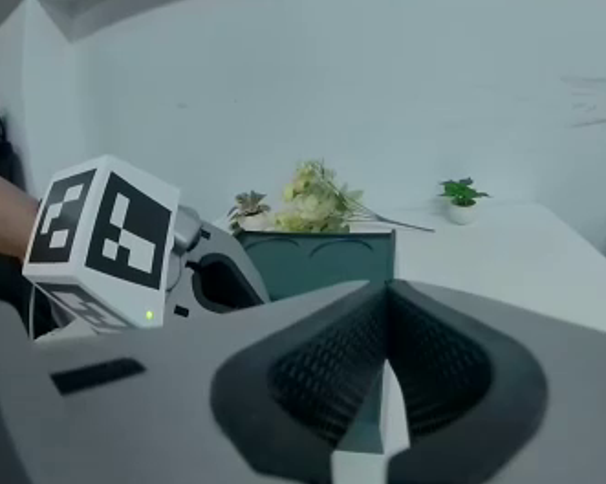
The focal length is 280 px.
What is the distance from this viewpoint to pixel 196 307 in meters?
0.228

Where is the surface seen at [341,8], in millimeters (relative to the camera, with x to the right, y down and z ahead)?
(51, -490, 455)

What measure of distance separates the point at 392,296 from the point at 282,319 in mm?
41

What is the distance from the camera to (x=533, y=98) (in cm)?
39.6

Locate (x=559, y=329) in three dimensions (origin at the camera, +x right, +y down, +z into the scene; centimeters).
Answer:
(7.0, 3.2, 6.1)

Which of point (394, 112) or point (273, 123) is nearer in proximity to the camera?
point (394, 112)

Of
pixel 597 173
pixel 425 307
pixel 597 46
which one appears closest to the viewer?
pixel 425 307

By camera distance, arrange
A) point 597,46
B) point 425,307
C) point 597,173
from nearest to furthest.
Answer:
point 425,307 → point 597,46 → point 597,173

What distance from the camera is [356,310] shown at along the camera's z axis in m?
0.098

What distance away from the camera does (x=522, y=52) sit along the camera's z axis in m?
0.358

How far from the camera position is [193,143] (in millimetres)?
743

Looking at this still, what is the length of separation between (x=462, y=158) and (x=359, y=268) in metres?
0.394

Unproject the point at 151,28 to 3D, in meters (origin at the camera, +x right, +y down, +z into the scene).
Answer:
(-0.485, -0.550, 0.641)

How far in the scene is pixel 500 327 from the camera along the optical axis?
7.0 centimetres

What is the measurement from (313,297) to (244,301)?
174 millimetres

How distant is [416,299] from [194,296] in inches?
7.23

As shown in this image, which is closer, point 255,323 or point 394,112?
point 255,323

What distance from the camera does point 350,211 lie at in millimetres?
563

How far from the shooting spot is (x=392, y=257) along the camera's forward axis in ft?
1.076

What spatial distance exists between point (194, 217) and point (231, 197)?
0.584 meters

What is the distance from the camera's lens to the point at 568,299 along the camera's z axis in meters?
0.260

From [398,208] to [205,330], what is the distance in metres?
0.596

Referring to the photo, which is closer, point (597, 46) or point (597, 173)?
point (597, 46)
